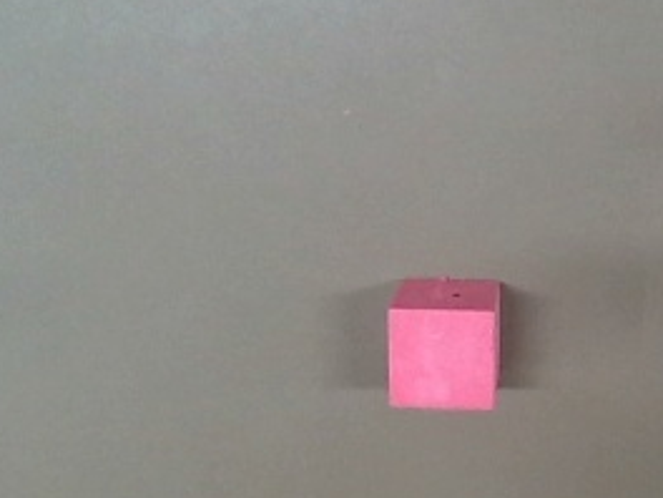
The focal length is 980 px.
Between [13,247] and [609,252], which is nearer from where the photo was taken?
[609,252]

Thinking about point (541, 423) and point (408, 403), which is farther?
point (541, 423)

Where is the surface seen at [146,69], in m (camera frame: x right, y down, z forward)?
(-0.107, -0.107, 0.603)

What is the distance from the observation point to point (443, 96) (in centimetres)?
57.0

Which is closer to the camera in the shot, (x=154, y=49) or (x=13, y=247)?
(x=154, y=49)

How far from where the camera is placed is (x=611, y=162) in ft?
1.83

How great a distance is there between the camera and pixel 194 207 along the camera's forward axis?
0.62 m

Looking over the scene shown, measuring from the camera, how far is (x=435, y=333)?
0.55m

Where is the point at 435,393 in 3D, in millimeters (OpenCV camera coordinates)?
(60, 82, 554)

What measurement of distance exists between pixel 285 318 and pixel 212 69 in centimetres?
15.8

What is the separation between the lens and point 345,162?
1.941 ft

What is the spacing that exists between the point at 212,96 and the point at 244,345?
0.513ft

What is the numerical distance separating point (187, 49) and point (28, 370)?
235 millimetres

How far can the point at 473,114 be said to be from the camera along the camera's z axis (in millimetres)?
568

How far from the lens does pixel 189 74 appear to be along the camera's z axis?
0.60m

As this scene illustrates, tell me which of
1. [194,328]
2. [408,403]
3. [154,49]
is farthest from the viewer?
[194,328]

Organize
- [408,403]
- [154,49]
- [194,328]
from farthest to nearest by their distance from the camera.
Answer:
[194,328] → [154,49] → [408,403]

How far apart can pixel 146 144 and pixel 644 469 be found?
369 mm

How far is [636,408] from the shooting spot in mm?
591

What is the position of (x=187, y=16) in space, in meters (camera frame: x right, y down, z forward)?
(-0.082, -0.136, 0.590)

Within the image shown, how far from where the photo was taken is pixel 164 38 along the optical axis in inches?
23.48

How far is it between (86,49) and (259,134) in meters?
0.11

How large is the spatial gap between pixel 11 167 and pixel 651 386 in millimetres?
416
